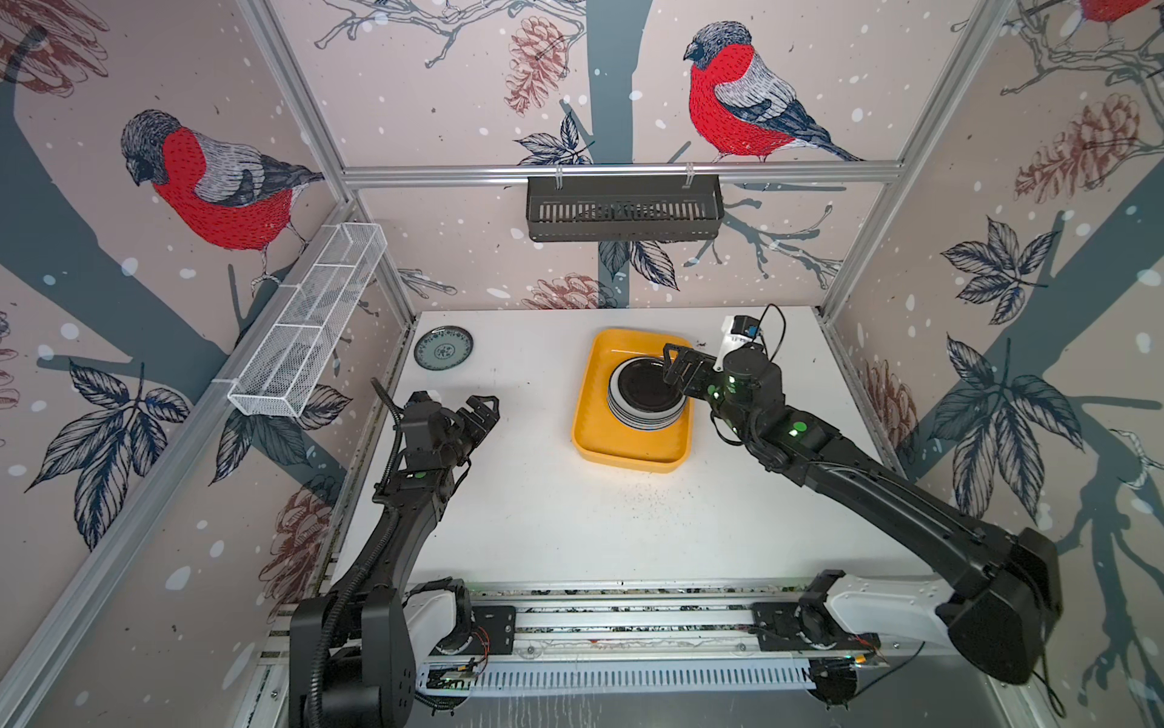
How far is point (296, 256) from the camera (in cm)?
83.6
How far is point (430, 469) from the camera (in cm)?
66.3
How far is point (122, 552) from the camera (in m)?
0.490
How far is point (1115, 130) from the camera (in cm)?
55.3
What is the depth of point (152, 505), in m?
0.522
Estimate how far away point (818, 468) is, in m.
0.509
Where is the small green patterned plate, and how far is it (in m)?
(444, 347), 1.150 m
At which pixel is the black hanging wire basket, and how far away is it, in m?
(559, 208), 0.953 m
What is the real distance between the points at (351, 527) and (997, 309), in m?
1.218
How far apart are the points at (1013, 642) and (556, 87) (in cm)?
99.6
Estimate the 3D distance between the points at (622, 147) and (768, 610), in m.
0.926
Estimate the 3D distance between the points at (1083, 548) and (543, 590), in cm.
80.8
